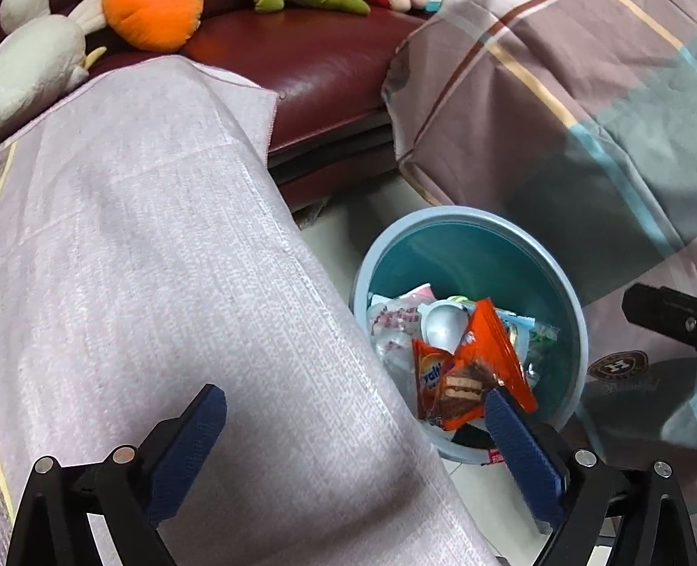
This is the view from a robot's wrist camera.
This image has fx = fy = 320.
**What distance is point (255, 489) from the camera at?**
Approximately 0.121 meters

**what depth is point (429, 230) at**
Approximately 0.304 meters

**distance from camera to point (505, 51)?**
Approximately 0.252 meters

**Nearer to camera: point (139, 253), or point (213, 465)?**
Point (213, 465)

**Estimate the distance from the camera to point (350, 214).**
Approximately 0.829 meters

